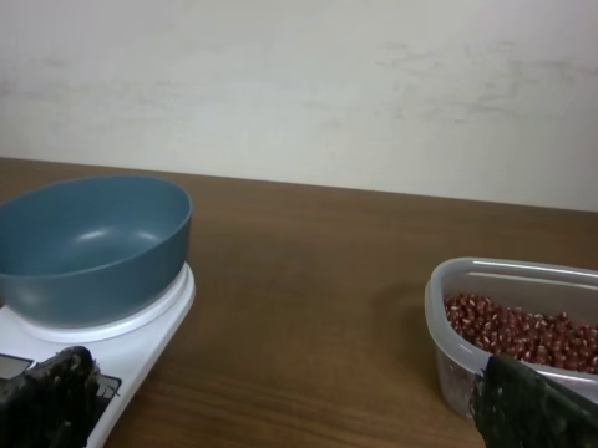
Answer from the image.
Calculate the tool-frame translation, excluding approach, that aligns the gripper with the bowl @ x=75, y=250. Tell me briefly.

Go 20.9 centimeters to the left and 11.3 centimeters down.

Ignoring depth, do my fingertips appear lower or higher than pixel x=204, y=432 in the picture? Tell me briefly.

In the picture, the fingertips appear higher than pixel x=204, y=432.

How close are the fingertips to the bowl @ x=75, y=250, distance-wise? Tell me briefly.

Measured from the fingertips, the bowl @ x=75, y=250 is 35.7 centimeters away.

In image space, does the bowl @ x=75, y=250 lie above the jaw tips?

Yes.

